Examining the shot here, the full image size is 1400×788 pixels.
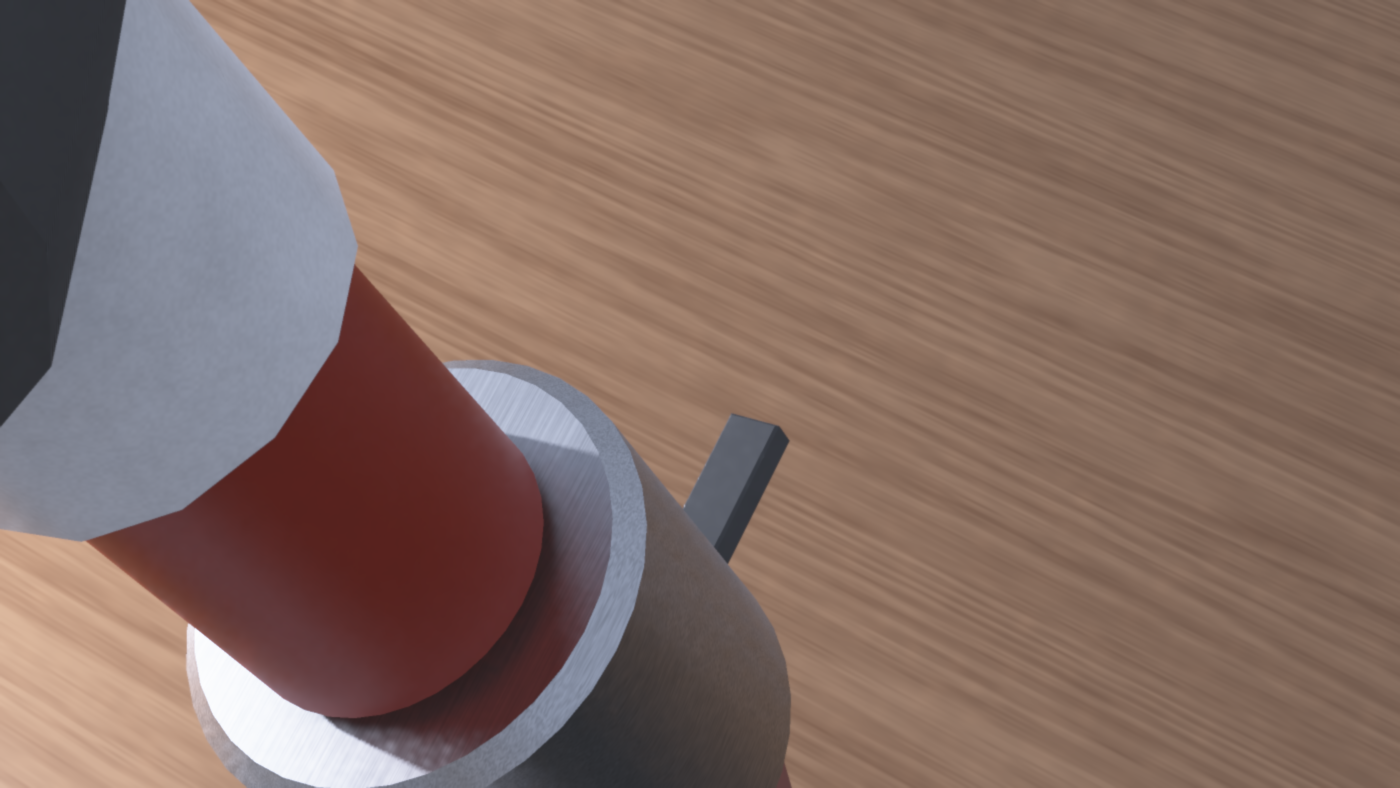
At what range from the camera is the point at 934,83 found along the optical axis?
80.8 cm

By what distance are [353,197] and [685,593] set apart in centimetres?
47.1

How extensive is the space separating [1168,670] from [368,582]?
1.345ft

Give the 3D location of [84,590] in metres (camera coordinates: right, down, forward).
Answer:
(-0.175, 0.056, 0.695)

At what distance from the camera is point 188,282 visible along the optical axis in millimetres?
250

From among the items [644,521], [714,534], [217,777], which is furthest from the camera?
[217,777]

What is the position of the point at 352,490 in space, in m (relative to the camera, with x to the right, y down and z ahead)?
(-0.041, 0.011, 0.287)

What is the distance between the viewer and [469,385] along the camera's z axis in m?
0.35

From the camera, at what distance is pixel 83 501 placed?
263 millimetres

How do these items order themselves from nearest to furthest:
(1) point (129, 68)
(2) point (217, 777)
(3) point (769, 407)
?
(1) point (129, 68) < (2) point (217, 777) < (3) point (769, 407)

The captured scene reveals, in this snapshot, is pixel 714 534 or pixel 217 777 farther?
pixel 217 777

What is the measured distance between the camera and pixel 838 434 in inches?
28.36

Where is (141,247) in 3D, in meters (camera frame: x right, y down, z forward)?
(-0.056, -0.015, 0.243)

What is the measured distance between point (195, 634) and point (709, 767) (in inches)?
2.93

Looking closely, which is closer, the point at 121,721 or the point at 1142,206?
the point at 121,721

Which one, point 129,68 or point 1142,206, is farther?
point 1142,206

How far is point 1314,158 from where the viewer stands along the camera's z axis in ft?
2.57

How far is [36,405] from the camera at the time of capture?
24.8cm

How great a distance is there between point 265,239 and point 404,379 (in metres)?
0.04

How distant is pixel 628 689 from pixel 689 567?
0.078 feet

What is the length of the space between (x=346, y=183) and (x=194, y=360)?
54.3cm

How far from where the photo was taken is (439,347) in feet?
2.45

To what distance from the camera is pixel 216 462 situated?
26.4 centimetres
